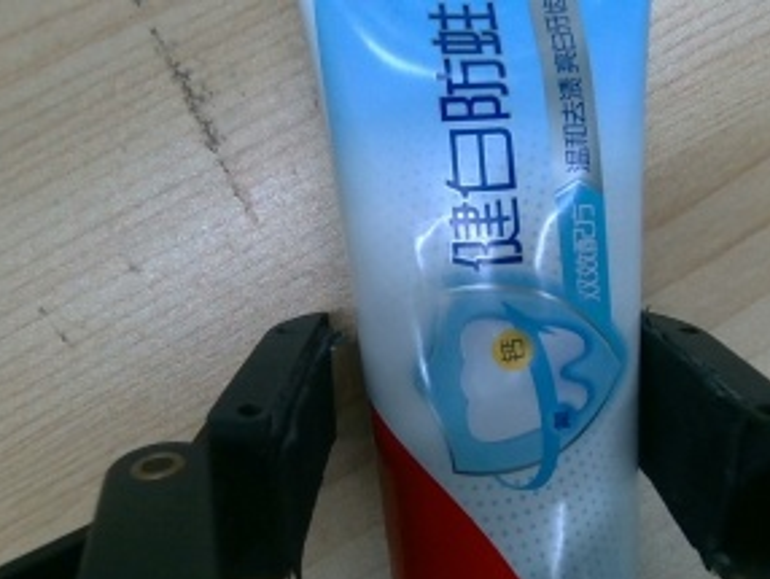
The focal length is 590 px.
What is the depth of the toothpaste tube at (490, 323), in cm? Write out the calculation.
Physical size ≈ 4.1 cm
Edges: (359, 323), (636, 323)
Size in pixels = 636 - 359 = 277 px
Distance from the camera = focal length × physical size / size in pixels = 590 × 4.1 / 277 = 8.7 cm
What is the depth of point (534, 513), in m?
0.082
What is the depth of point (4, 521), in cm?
11.2
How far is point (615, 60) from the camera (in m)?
0.088
